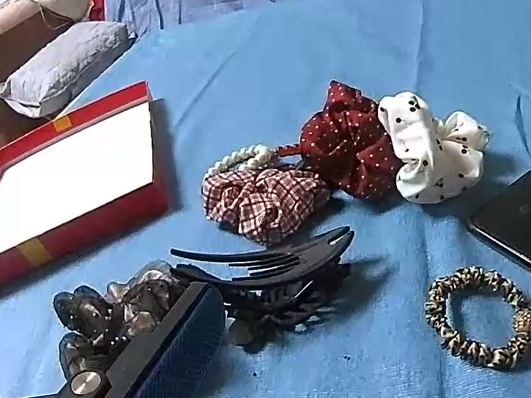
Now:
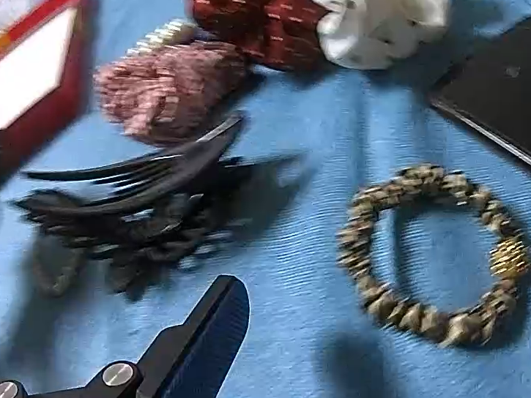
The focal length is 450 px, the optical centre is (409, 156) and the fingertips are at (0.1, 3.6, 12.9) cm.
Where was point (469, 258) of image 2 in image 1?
[500, 320]
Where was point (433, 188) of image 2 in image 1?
[477, 280]
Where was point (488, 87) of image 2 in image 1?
[509, 219]
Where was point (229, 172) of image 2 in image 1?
[334, 267]
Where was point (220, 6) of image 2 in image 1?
[323, 149]
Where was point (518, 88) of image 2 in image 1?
[528, 220]
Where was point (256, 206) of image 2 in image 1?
[353, 291]
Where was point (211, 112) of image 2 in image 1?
[303, 223]
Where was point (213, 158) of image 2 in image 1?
[333, 257]
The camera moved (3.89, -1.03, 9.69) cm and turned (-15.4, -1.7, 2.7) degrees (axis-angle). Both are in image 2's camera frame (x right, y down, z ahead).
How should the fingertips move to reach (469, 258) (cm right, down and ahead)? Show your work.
Match in image 1: (500, 320)
Lens distortion: too large to triangulate
Depth by eye ≈ 14.6 cm
Right of the camera = (x − centre x) × depth / focal length = (469 − 409) × 14.6 / 450 = 1.9 cm
Down from the camera = (y − centre y) × depth / focal length = (258 − 156) × 14.6 / 450 = 3.3 cm
Offset = (right, down, depth) − fingertips = (1.9, 3.3, 14.6) − (0.1, 3.6, 12.9) = (1.8, -0.3, 1.7) cm
Would closing now pinch that exact spot? no
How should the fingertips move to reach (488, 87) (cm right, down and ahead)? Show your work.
Match in image 1: (509, 219)
Lens distortion: small
Corrected for the turn = (509, 219) rotated by (15.4, 1.7, -2.7) degrees = (523, 92)
Shift in x = 523 − 488 = 35 px
Pixels from centre = 523 − 409 = 114 px
Depth = (focal length × move right − pixels from centre × move ahead) / shift = (450 × 3.89 − 114 × 9.69) / 35 = (1750.5 − 1104.66) / 35 = 645.84 / 35 = 18.5 cm
Right of the camera = (x − centre x) × depth / focal length = (488 − 409) × 18.5 / 450 = 3.2 cm
Down from the camera = (y − centre y) × depth / focal length = (87 − 156) × 18.5 / 450 = -2.8 cm
Offset = (right, down, depth) − fingertips = (3.2, -2.8, 18.5) − (0.1, 3.6, 12.9) = (3.1, -6.4, 5.6) cm
Would closing now pinch that exact spot? no
